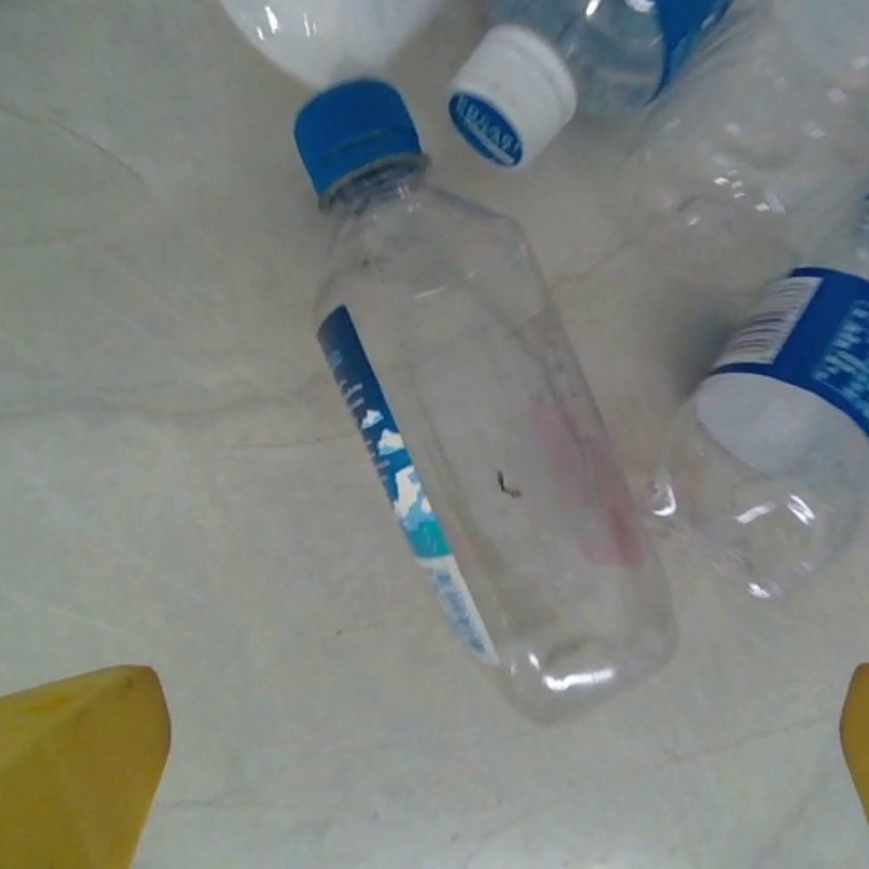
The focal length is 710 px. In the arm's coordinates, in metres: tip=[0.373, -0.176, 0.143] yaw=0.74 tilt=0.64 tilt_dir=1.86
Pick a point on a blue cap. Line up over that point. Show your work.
Blue cap: at (359, 131)
Spot straight below the gripper: (372, 603)
Gap right in the image ≈ -0.011 m
Gap up in the image ≈ 0.118 m
Image right, in the arm's axes = (cos(yaw), sin(yaw)) = (cos(0.74), sin(0.74)) = (0.738, 0.674)
Image up, in the arm's axes = (-sin(yaw), cos(yaw)) = (-0.674, 0.738)
Move = gap right * image right + gap up * image up = -0.011 * (0.738, 0.674) + 0.118 * (-0.674, 0.738) = (-0.088, 0.080) m
Goal = tip + move = (0.373, -0.176) + (-0.088, 0.080) = (0.285, -0.096) m
Distance to move = sqrt((-0.088)^2 + 0.080^2) = 0.119 m
Lined up before the move (within 0.02 m)? 0.119 >= 0.02, so no
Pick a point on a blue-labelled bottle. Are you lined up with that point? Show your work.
Blue-labelled bottle: at (808, 417)
Spot straight below the gripper: (372, 603)
Gap right in the image ≈ 0.106 m
Gap up in the image ≈ 0.049 m
Image right, in the arm's axes = (cos(yaw), sin(yaw)) = (cos(0.74), sin(0.74)) = (0.738, 0.674)
Image up, in the arm's axes = (-sin(yaw), cos(yaw)) = (-0.674, 0.738)
Move = gap right * image right + gap up * image up = 0.106 * (0.738, 0.674) + 0.049 * (-0.674, 0.738) = (0.045, 0.108) m
Goal = tip + move = (0.373, -0.176) + (0.045, 0.108) = (0.418, -0.068) m
Distance to move = sqrt(0.045^2 + 0.108^2) = 0.117 m
Lined up (within 0.02 m)? 0.117 >= 0.02, so no
